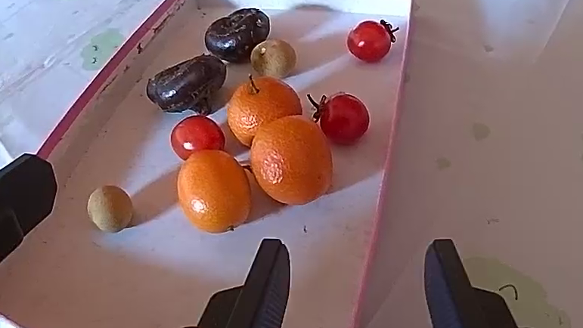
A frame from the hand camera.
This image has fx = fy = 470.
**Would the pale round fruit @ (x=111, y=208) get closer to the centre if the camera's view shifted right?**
no

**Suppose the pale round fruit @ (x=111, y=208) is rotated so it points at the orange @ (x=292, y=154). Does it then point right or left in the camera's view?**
right

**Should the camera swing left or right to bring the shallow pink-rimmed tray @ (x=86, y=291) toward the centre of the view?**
left

